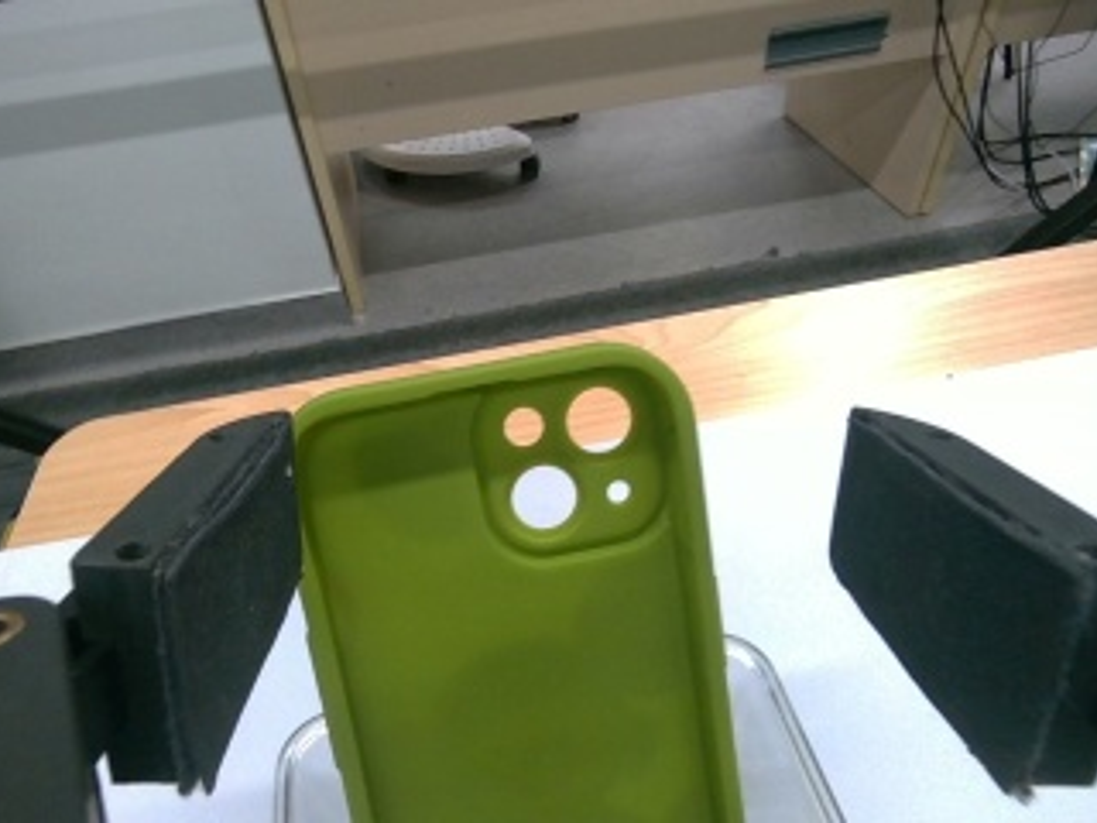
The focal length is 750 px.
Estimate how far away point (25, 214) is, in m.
1.222
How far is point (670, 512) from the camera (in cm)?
14.2
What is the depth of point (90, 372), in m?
1.426
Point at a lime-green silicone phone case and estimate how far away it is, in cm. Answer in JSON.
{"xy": [519, 636], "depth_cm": 14.4}
